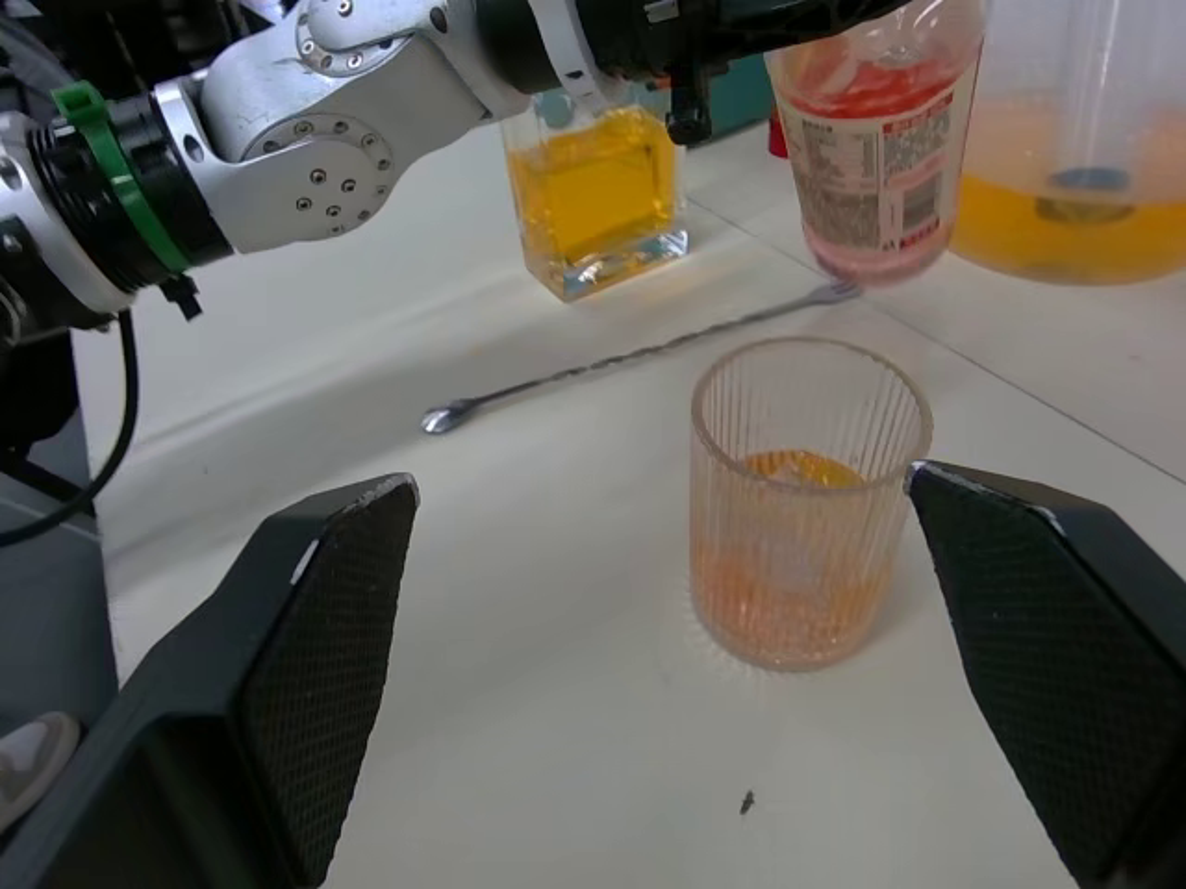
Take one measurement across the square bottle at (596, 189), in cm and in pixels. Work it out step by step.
Actual size ≈ 9.2 cm
Endpoints: (515, 205), (675, 174)
Size in the image = √((675 - 515)² + (205 - 174)²) = 163 px
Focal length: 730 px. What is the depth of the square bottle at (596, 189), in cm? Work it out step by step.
Distance = focal length · actual size / size in the image = 730 · 9.2 / 163 = 41.2 cm
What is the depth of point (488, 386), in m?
0.372
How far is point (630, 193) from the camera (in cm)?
40.6
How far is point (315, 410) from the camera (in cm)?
36.8
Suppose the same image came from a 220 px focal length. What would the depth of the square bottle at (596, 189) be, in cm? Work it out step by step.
Distance = focal length · actual size / size in the image = 220 · 9.2 / 163 = 12.4 cm
